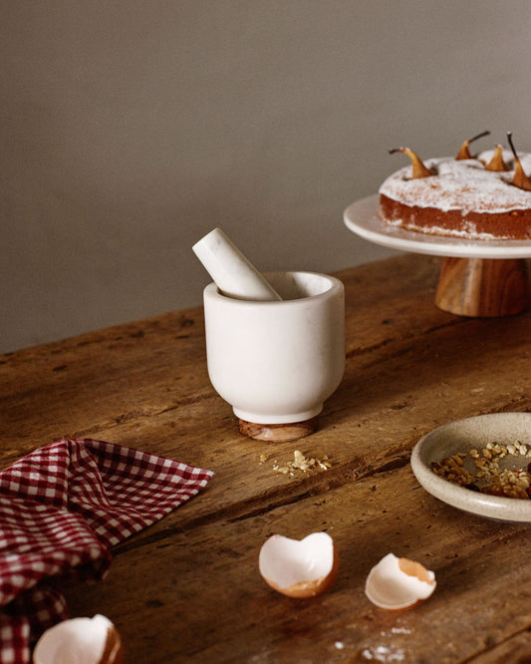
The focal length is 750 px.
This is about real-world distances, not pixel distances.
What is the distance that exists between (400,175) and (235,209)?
2.28 feet

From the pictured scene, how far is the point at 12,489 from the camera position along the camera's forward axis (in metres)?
0.70

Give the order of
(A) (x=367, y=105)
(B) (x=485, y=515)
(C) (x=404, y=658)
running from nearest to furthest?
(C) (x=404, y=658) < (B) (x=485, y=515) < (A) (x=367, y=105)

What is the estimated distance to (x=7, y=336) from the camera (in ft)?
5.57

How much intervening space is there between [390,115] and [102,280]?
2.98 feet

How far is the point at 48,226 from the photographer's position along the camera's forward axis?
1659mm

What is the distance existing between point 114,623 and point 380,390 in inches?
20.0

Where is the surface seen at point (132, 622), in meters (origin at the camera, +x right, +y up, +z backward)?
(-0.10, -0.22, -0.57)

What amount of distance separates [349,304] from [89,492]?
0.71 metres

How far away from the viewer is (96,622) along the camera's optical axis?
51 centimetres

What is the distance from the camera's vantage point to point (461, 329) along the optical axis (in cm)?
120

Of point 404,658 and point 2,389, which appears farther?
point 2,389

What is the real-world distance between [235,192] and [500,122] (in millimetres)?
949

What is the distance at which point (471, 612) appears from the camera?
563 mm

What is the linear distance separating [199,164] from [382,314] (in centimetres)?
74

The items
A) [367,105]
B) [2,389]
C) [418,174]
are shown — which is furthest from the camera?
[367,105]

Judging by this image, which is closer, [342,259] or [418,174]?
[418,174]

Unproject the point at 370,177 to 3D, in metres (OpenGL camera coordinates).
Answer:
(0.29, 0.43, -2.10)

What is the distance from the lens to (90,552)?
1.89ft

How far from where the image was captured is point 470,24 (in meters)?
2.13

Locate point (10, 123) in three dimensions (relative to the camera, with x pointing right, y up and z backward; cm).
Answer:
(-52, 43, -153)

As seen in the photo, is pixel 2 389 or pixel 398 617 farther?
pixel 2 389

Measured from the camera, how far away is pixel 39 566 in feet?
1.78
